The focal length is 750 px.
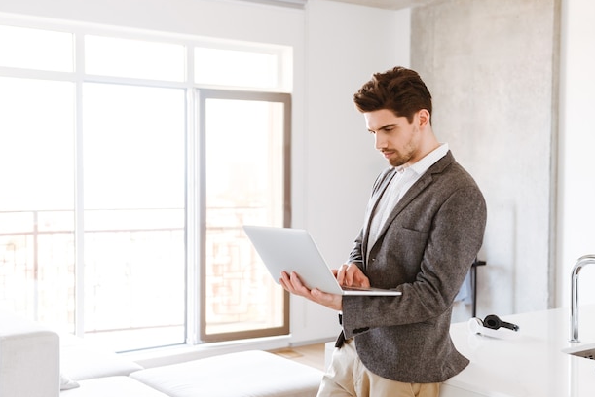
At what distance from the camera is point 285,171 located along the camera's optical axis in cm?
593

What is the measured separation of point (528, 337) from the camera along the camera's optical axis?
248 cm

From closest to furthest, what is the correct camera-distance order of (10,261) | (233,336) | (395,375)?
(395,375), (10,261), (233,336)

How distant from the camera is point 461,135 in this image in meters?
5.84

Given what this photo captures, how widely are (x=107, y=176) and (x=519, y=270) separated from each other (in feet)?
9.75

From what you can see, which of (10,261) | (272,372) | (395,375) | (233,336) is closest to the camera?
(395,375)

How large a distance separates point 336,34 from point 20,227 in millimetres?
2889

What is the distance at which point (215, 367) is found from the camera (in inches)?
141

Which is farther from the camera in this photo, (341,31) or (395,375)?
(341,31)

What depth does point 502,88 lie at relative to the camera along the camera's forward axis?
5473 millimetres

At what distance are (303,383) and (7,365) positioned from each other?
4.14 ft

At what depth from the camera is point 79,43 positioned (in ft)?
16.5

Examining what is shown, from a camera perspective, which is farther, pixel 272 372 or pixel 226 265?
pixel 226 265

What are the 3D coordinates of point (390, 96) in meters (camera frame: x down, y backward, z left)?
(-0.25, -1.86, -0.23)

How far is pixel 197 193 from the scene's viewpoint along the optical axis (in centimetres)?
554

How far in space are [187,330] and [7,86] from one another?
2137mm

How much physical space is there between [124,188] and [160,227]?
403 millimetres

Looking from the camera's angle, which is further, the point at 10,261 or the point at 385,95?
the point at 10,261

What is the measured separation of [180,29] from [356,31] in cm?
162

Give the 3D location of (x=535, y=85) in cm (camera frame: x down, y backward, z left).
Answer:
(-79, -523, -164)

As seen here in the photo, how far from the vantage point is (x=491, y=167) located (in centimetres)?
556

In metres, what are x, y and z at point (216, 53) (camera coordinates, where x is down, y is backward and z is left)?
(-1.09, -5.67, 0.61)

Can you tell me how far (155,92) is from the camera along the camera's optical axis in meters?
5.40
